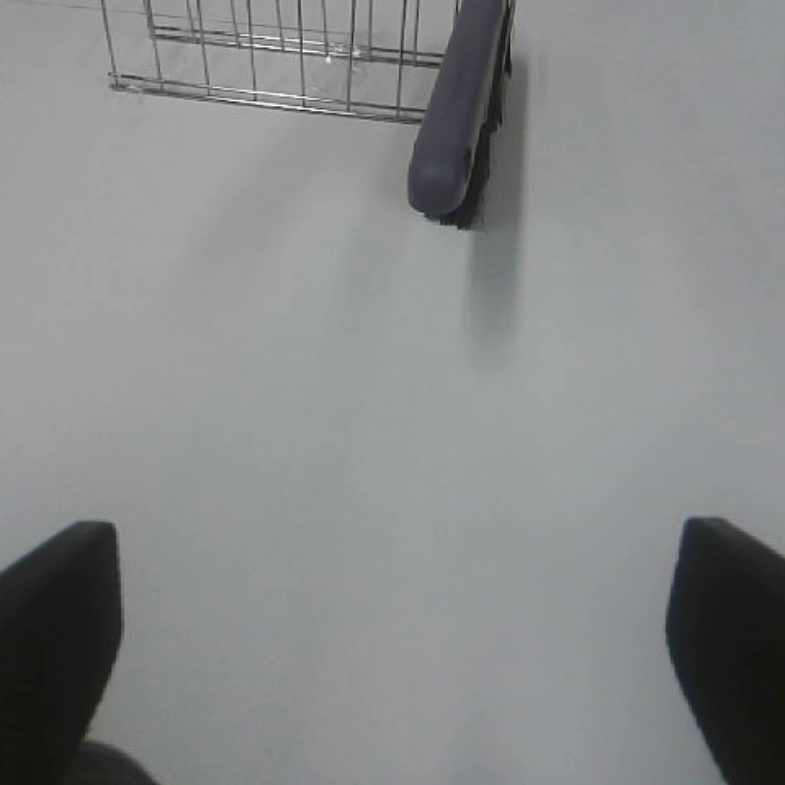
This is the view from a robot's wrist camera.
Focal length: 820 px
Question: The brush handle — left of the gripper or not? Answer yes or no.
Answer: no

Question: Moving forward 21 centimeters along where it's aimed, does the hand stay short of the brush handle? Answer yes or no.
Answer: yes

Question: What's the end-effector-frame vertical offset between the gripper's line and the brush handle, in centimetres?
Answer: up by 4.3 centimeters

